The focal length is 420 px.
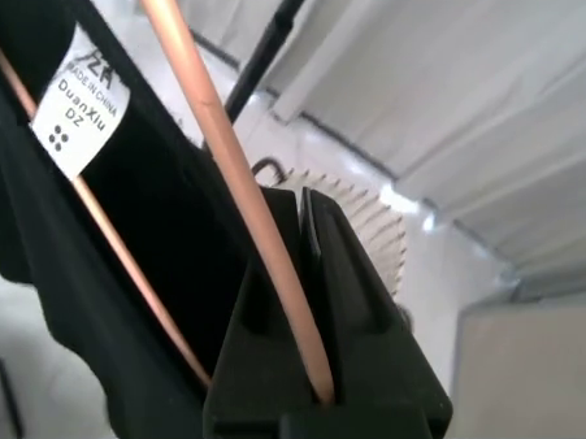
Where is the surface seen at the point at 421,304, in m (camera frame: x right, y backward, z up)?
(0.408, -1.384, -0.274)

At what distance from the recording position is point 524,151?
1.20 metres

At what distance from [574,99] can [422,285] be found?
0.68m

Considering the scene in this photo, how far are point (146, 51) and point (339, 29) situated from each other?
588 mm

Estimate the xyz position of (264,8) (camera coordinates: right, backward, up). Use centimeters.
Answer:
(-8.4, -118.3, 60.2)

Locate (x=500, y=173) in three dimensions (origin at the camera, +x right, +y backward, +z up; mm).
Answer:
(611, -1285, 137)

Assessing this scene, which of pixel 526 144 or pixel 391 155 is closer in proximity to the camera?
pixel 526 144

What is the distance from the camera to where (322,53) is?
113.9 centimetres

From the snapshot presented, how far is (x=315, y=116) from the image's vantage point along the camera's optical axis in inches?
55.55

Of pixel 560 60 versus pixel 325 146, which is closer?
pixel 560 60

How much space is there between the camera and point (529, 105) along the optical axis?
108.8cm

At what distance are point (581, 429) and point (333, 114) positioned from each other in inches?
41.30

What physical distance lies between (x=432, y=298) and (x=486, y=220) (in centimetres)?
33.2

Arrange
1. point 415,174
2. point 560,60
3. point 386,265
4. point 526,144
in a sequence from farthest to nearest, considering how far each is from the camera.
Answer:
point 415,174 → point 526,144 → point 560,60 → point 386,265

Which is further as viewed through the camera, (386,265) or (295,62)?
(295,62)

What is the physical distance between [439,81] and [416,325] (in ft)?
2.44

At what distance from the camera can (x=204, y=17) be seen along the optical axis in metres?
1.27

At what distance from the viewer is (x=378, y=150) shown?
143.9 cm

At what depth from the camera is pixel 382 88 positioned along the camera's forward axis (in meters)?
1.24

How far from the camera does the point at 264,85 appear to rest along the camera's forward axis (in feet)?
4.43

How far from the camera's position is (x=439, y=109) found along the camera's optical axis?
122.8 centimetres

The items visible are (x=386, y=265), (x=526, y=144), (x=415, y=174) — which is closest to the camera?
(x=386, y=265)

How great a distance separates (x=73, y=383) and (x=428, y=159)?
1.15 m
